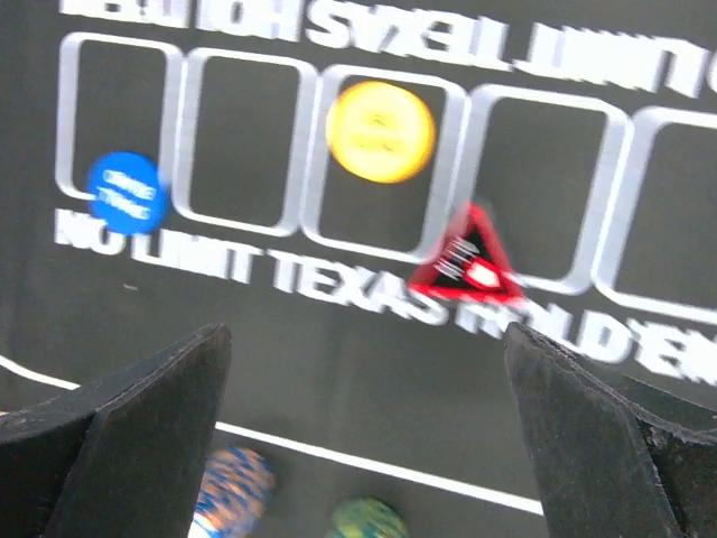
Input: Is the red triangle marker at (466,275) found on the right side of the jaws from the camera's view?
Output: yes
Input: Estimate the camera's range to the red triangle marker at (466,275).
Output: About 25.3 centimetres.
Input: Is the blue disc at (130,196) located on the left relative to the gripper in this image?
Output: yes
Input: Robot self-check: advance 20 centimetres in gripper direction; still short of the blue disc at (130,196)?
Output: no
